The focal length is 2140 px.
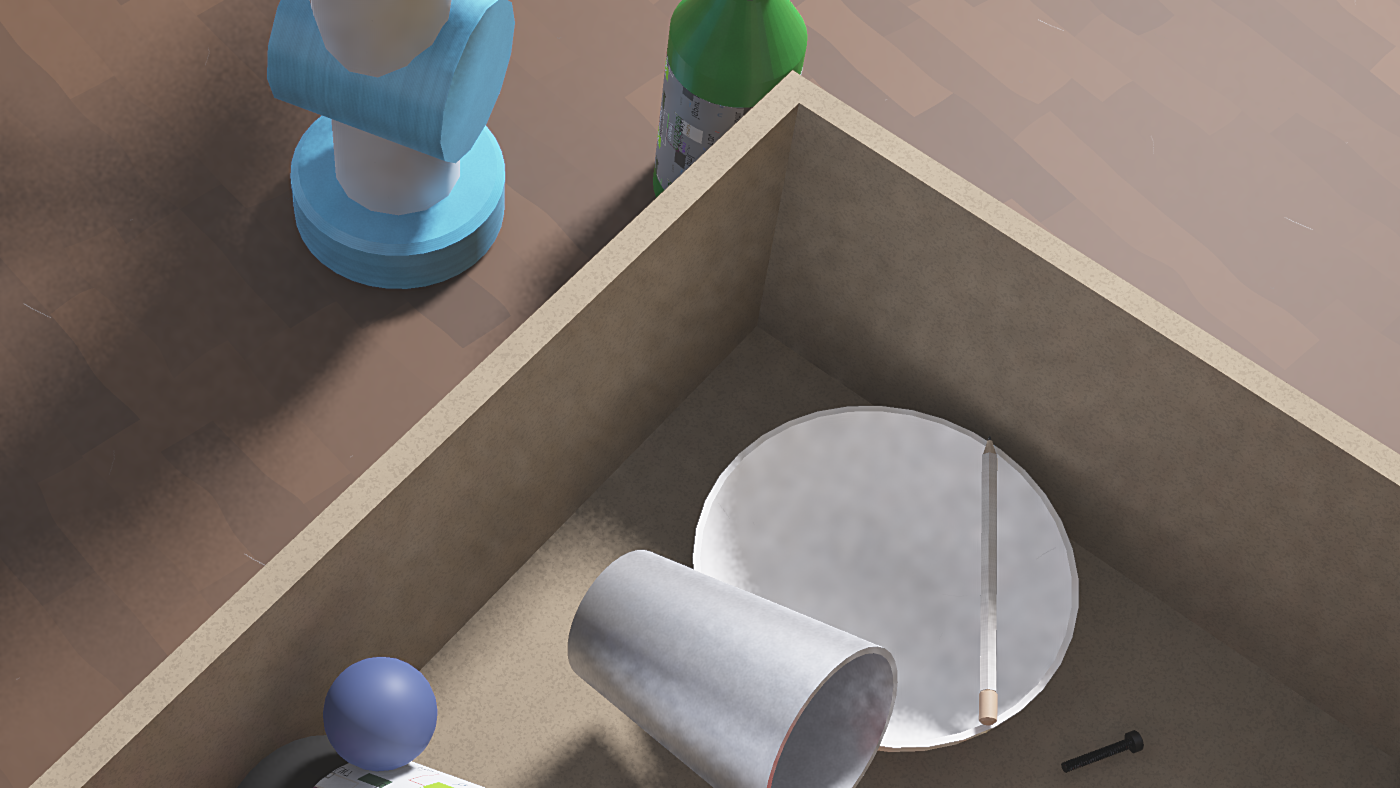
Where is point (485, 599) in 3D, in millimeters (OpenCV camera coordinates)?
(-97, 92, 965)

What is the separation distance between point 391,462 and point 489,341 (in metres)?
0.25

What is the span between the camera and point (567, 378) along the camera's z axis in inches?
35.00

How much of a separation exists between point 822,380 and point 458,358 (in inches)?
7.02

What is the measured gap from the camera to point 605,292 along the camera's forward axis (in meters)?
0.87

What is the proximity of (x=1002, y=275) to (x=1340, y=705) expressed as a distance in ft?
0.83

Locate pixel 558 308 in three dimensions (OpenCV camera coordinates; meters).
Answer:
(-0.057, -0.034, 0.857)

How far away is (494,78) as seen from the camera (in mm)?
1010

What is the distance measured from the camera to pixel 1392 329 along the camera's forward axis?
110.5cm

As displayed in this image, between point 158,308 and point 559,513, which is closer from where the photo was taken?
point 559,513

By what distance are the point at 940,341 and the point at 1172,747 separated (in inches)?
8.24

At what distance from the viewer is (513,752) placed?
929 mm

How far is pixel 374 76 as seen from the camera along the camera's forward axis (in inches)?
37.67

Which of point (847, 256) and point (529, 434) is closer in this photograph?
point (529, 434)

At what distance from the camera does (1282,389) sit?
2.842 ft

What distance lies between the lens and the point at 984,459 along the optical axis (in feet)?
3.15
